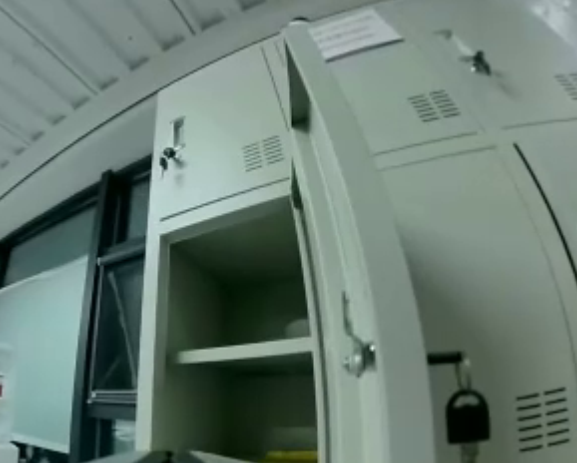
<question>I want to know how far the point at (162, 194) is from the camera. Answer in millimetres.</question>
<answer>Maybe 569 mm.</answer>
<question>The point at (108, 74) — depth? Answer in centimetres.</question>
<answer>Estimated at 163.6 cm.</answer>
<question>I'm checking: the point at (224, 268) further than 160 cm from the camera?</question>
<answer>Nope.</answer>
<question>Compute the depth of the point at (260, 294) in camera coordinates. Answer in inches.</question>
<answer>About 31.1 in from the camera.</answer>
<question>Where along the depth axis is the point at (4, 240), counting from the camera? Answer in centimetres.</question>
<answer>Its depth is about 211.3 cm.</answer>
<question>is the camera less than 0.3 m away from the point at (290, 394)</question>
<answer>Nope.</answer>
